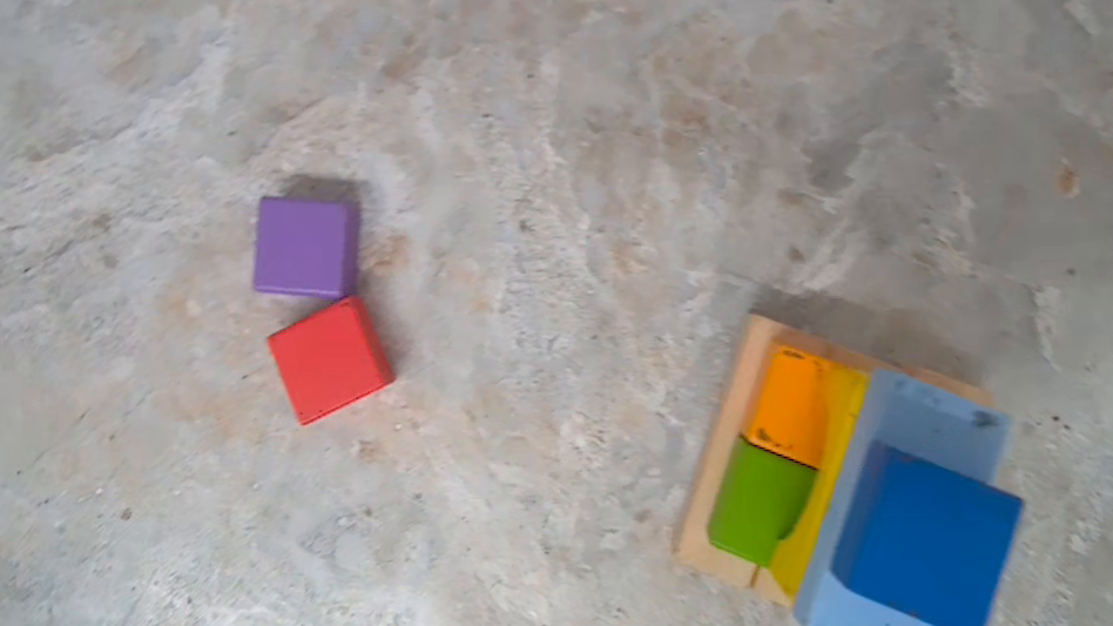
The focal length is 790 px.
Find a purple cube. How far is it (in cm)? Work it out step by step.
Position in the image: (307, 234)
Edges: (256, 245), (356, 252)
Size in pixels = sqrt((356 - 256)^2 + (252 - 245)^2) = 100 px
Real size ≈ 3.3 cm
Depth = focal length * real size / size in pixels = 790 * 3.3 / 100 = 26.1 cm
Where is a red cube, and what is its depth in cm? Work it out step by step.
Position in the image: (330, 356)
Edges: (283, 381), (376, 337)
Size in pixels = sqrt((376 - 283)^2 + (381 - 337)^2) = 103 px
Real size ≈ 3.3 cm
Depth = focal length * real size / size in pixels = 790 * 3.3 / 103 = 25.3 cm
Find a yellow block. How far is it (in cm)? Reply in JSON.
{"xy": [847, 385], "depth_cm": 20.9}
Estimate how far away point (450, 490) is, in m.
0.265
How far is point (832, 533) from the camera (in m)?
0.186
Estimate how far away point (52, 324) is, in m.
0.279
